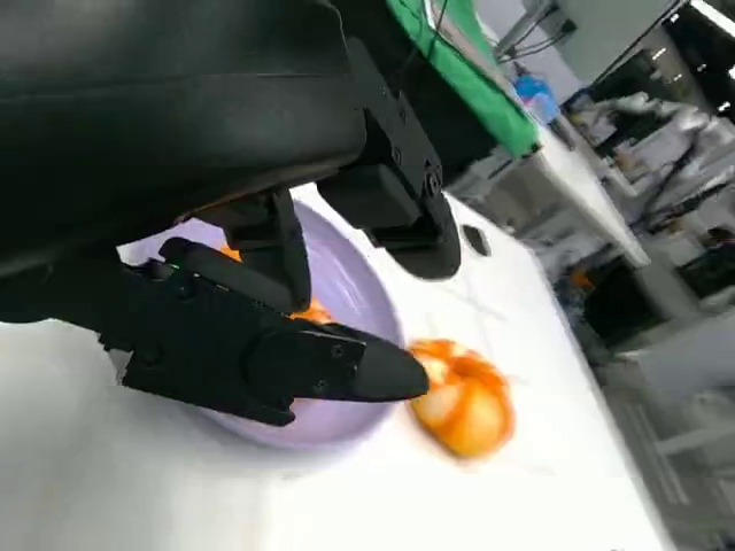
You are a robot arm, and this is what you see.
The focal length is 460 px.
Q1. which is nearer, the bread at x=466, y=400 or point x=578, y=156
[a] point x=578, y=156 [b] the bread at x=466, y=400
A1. b

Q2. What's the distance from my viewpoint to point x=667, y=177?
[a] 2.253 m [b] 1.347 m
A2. a

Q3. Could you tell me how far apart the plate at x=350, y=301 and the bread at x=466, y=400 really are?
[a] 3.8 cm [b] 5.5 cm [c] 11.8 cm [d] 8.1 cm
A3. c

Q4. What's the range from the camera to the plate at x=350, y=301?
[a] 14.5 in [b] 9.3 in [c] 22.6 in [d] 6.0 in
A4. a

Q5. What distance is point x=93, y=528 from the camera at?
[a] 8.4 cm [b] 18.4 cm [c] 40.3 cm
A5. b

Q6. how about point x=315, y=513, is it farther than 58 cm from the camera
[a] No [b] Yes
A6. a

